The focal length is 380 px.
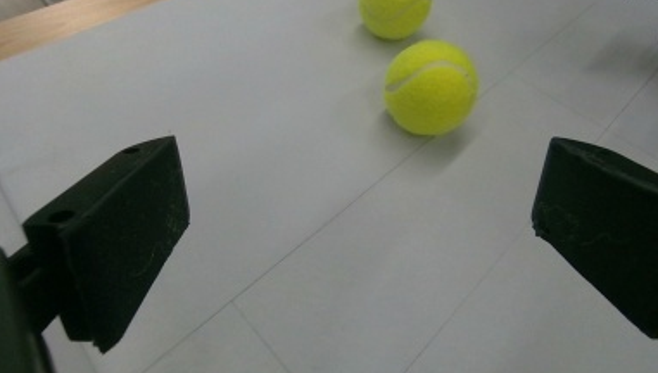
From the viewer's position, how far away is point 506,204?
0.846 ft

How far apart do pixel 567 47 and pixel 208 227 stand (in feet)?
1.238

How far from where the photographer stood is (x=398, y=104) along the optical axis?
0.259m

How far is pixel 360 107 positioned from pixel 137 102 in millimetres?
176

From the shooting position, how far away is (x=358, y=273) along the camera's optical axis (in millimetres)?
225

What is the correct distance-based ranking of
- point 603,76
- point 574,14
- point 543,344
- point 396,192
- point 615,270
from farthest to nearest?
point 574,14, point 603,76, point 396,192, point 543,344, point 615,270

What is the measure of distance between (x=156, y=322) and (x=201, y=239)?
52 mm

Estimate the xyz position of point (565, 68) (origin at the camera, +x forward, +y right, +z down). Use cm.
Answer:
(34.7, 22.4, -11.2)

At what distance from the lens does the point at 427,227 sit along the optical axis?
0.245 meters

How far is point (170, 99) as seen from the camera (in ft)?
0.985

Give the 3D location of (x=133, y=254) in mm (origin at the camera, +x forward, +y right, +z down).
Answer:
(74, -38, 13)

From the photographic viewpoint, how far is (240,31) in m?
0.354

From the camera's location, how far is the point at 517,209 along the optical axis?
256 mm

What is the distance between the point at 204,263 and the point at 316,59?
0.671ft

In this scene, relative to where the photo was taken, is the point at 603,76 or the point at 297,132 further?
the point at 603,76

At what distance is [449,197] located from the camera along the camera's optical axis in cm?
25.9

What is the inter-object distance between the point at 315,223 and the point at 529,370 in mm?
146

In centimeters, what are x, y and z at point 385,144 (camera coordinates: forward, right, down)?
(28.4, 4.3, -3.2)

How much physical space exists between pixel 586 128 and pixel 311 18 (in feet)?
0.881

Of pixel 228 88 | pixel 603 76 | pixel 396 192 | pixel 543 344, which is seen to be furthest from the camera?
pixel 603 76

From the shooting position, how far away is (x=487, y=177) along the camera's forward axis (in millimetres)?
271

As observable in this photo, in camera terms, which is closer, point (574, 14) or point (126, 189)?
point (126, 189)

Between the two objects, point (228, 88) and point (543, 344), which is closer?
point (543, 344)
